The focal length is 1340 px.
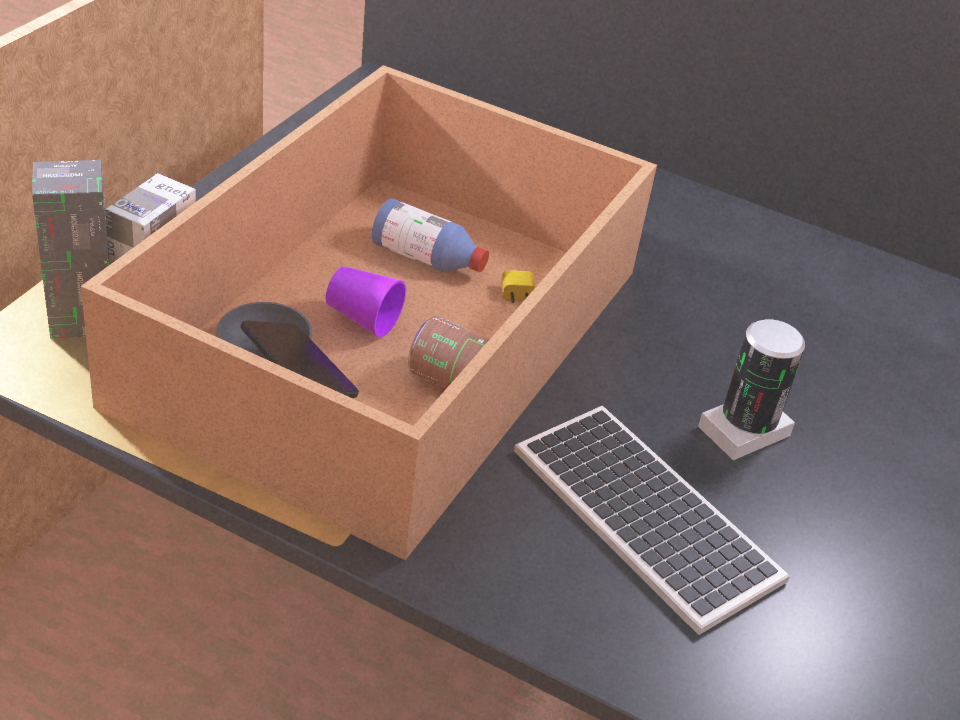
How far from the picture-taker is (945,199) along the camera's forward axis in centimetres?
181.7

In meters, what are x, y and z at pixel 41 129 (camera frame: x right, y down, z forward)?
(-0.603, -0.317, 1.847)

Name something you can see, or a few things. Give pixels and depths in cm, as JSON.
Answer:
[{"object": "box", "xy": [69, 237], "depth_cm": 148.1}, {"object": "can", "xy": [763, 376], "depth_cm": 148.1}]

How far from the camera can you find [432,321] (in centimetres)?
154.4

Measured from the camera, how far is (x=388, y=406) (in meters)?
1.536

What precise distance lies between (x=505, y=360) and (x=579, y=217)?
1.352ft

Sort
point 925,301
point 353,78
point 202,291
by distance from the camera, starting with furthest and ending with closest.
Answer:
point 353,78
point 925,301
point 202,291

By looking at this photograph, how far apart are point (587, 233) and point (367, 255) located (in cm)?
33.8

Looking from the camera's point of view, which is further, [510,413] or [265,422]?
[510,413]

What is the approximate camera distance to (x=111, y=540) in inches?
88.96

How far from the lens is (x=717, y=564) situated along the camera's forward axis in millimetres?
1389

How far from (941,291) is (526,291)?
59.0 centimetres

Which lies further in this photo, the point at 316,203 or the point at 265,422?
the point at 316,203

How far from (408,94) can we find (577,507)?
25.68 inches

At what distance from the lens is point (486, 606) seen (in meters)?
1.335

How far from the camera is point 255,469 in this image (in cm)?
140.5

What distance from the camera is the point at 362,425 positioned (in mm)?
1285

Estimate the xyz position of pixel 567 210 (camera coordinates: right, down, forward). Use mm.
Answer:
(115, -197, 1769)
